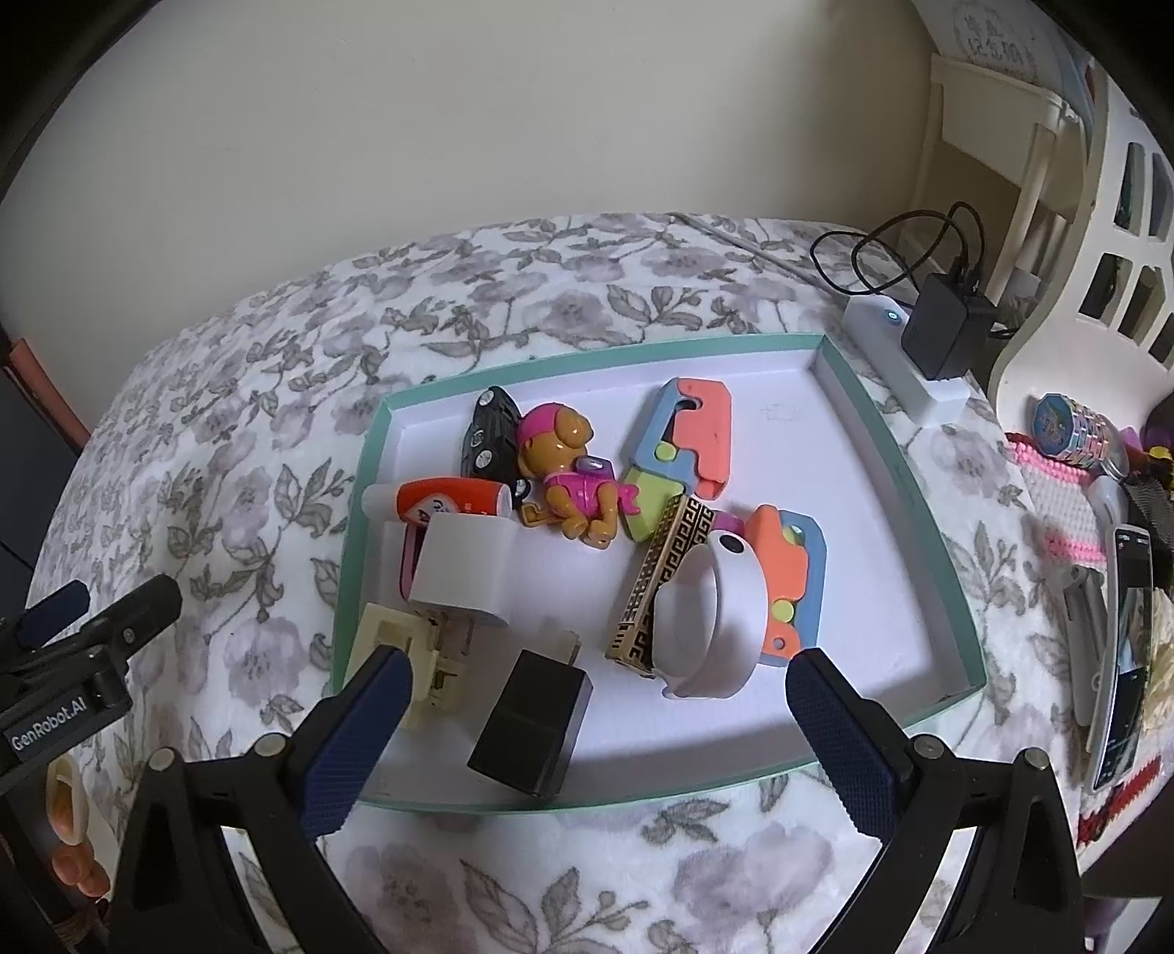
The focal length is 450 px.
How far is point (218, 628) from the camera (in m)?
0.219
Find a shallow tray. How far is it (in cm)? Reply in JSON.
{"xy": [817, 448], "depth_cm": 24.1}
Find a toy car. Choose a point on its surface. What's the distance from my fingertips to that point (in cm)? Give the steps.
Where the fingertips would meet: at (599, 642), depth ≈ 12.9 cm
Toy car: at (491, 439), depth ≈ 22.4 cm
Forward = object depth − fingertip depth = 22.4 − 12.9 = 9.5 cm
Right of the fingertips ≈ -5.4 cm
Down from the fingertips ≈ -7.6 cm
Straight-line distance = √(forward² + right² + down²) = √(9.5² + (-5.4)² + (-7.6)²) = 13.3 cm
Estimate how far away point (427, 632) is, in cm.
18.2
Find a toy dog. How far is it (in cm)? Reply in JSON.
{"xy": [585, 494], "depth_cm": 21.0}
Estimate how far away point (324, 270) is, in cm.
46.1
